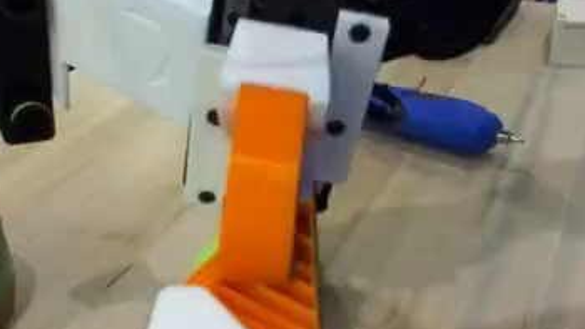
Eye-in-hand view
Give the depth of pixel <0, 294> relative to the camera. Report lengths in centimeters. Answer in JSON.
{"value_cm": 39}
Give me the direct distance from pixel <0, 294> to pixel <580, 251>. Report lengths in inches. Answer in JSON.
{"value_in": 16}
